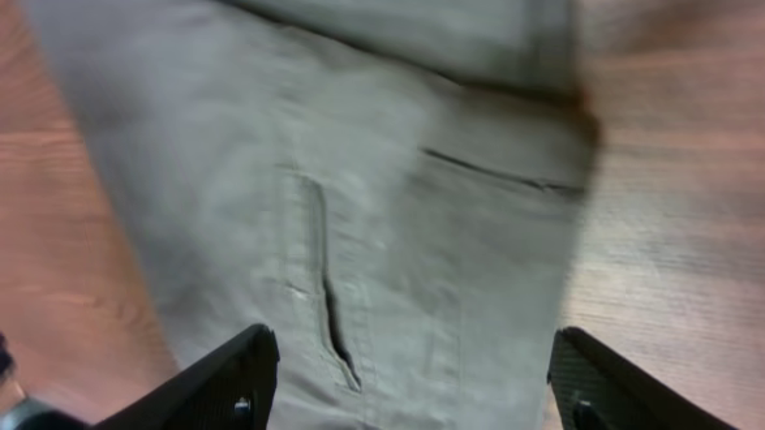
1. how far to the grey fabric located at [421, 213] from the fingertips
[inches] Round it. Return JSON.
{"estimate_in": 4}
